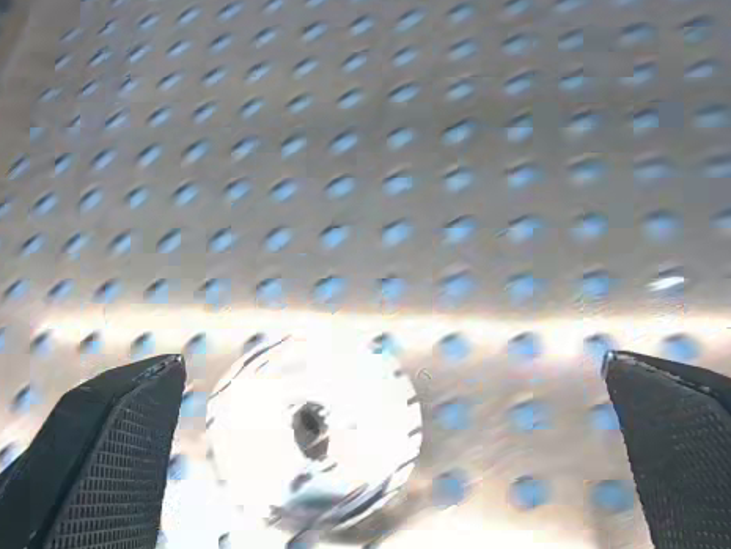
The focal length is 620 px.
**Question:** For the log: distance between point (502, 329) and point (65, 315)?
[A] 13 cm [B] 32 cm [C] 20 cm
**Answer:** A

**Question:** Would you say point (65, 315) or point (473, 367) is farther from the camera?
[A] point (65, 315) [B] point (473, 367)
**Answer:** A

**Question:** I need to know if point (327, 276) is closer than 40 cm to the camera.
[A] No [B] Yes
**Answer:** B

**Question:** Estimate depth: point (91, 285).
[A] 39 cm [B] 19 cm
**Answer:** B

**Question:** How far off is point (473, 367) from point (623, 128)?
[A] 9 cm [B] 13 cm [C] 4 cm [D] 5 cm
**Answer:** A

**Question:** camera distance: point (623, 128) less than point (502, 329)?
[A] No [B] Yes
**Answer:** A

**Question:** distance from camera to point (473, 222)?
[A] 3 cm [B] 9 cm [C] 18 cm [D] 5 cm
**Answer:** C

